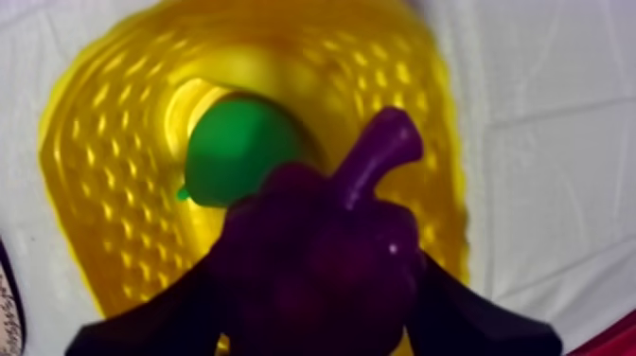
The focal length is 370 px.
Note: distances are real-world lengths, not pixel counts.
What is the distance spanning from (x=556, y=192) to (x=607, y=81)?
117 mm

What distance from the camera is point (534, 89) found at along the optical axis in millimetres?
250

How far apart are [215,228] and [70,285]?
0.157 m

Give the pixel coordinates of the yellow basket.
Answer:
[113,123]

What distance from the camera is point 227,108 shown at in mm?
192

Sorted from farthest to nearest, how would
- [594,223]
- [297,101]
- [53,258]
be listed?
[594,223] > [53,258] > [297,101]

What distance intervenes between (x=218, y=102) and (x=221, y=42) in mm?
34

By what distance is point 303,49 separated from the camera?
19.7 cm

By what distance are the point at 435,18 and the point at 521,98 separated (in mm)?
92

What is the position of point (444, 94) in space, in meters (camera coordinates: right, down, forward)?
(0.080, -0.059, 0.241)

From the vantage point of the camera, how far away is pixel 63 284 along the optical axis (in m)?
0.245

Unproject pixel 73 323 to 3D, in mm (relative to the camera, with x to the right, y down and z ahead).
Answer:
(-231, 130, 256)

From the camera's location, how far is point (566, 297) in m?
0.313

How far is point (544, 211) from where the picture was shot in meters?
0.279

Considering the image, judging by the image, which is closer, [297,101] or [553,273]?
[297,101]

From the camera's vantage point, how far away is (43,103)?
0.209 m

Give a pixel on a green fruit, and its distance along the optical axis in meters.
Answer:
[232, 156], 0.190 meters

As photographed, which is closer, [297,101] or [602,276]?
[297,101]

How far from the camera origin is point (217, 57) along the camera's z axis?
7.48 inches
